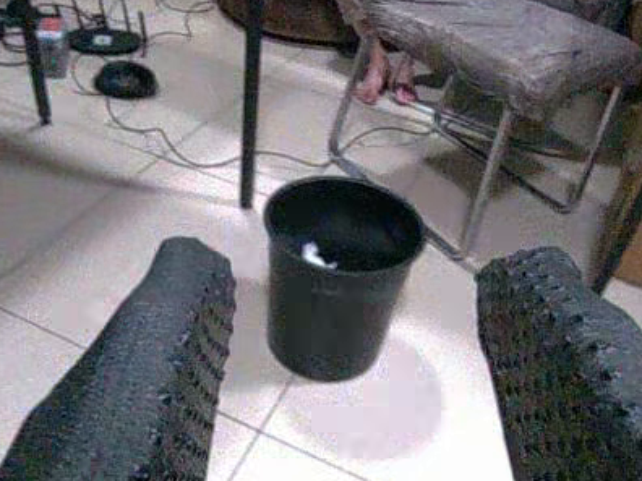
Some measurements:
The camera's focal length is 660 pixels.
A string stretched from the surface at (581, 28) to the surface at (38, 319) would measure 112.8 cm.
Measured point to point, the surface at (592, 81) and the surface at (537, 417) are 124.2 cm apart.
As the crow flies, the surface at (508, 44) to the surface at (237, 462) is 82.6 cm.
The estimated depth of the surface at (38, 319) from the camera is 107.7 cm.
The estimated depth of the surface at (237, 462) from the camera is 93.3 cm.
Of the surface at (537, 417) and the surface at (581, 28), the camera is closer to the surface at (537, 417).
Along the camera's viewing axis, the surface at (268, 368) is 105.5 cm out.
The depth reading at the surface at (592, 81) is 119.0 cm.
